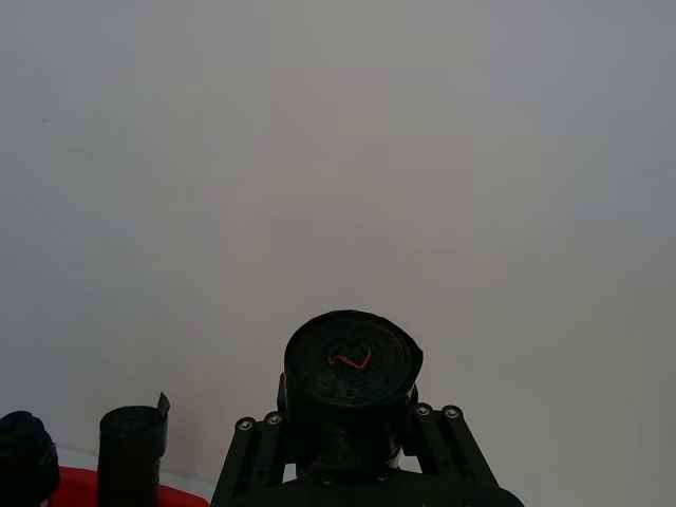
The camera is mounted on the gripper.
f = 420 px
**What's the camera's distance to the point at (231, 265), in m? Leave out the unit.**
0.405

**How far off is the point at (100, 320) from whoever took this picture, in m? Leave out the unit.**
0.440

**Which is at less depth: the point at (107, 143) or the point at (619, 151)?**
point at (619, 151)

